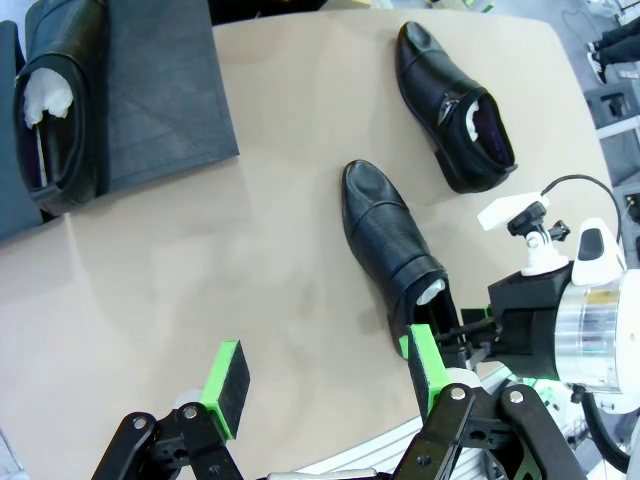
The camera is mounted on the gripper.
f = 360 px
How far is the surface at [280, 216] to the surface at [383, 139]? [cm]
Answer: My estimate is 17.7 centimetres.
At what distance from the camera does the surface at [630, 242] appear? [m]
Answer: It's 1.947 metres away.
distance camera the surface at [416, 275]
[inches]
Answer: About 14.9 inches from the camera.
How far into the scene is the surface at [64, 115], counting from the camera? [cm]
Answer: Around 26.1 centimetres.
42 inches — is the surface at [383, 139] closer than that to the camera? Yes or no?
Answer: yes
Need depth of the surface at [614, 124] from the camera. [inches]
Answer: Depth: 66.1 inches.
